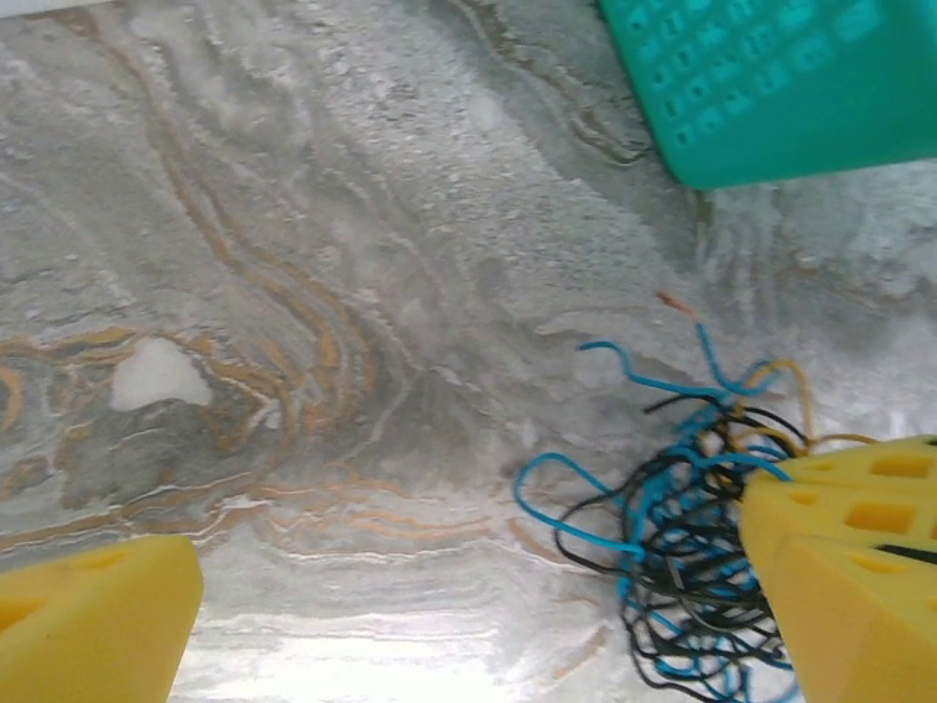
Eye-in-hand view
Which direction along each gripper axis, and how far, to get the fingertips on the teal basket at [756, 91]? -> 78 mm right, 69 mm up, 113 mm forward
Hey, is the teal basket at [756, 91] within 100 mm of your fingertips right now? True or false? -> False
